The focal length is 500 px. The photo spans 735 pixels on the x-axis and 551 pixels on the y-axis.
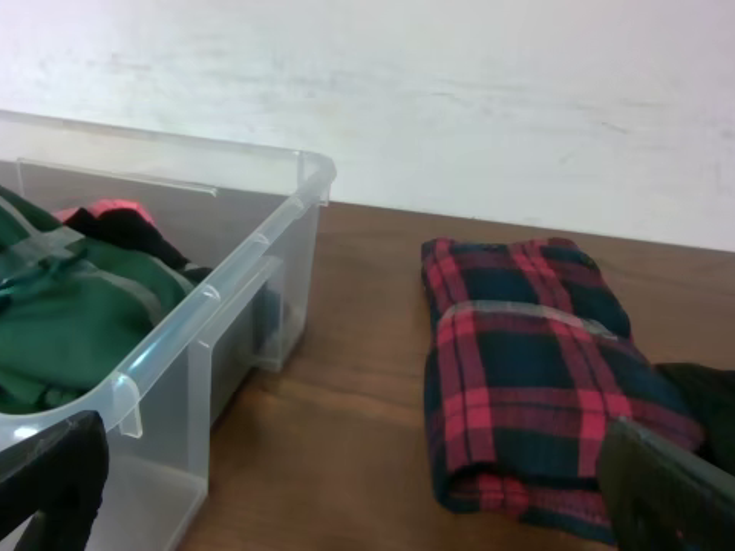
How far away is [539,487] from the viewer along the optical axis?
26.0cm

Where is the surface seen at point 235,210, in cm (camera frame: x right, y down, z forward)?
(-10.4, -5.1, 38.7)

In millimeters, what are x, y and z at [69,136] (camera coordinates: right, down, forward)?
(-240, -112, 390)

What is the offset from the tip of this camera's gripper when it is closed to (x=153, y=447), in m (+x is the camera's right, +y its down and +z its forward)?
(-0.086, 0.037, 0.108)

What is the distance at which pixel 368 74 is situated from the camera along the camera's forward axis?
1.807 ft

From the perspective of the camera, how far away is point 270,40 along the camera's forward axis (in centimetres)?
54.9

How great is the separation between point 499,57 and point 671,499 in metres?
0.528

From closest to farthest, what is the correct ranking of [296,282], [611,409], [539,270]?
[611,409] → [296,282] → [539,270]

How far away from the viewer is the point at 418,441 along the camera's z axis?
314 millimetres

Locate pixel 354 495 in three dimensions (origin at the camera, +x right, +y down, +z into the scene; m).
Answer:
(-0.007, 0.123, 0.277)

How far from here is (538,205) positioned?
0.594m

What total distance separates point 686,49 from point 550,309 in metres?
0.349

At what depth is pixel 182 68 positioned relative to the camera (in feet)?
1.892

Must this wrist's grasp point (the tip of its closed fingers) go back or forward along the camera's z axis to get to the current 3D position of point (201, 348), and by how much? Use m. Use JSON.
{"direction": "forward", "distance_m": 0.116}

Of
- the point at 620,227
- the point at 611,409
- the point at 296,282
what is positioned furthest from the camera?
the point at 620,227

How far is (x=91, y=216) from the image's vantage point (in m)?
0.355

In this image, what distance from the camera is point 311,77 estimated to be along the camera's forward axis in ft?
1.842

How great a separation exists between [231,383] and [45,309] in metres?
0.131

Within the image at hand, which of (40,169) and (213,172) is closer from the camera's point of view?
(213,172)

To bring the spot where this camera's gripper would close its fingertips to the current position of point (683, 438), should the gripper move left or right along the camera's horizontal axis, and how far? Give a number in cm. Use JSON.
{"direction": "right", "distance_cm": 16.9}

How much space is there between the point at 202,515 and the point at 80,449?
204 mm

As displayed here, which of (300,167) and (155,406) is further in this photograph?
(300,167)

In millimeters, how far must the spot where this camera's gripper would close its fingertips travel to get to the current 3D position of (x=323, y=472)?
211

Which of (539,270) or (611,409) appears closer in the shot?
(611,409)

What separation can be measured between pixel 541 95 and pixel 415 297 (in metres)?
0.269

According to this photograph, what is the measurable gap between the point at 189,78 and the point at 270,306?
0.395m

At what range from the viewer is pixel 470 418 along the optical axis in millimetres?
263
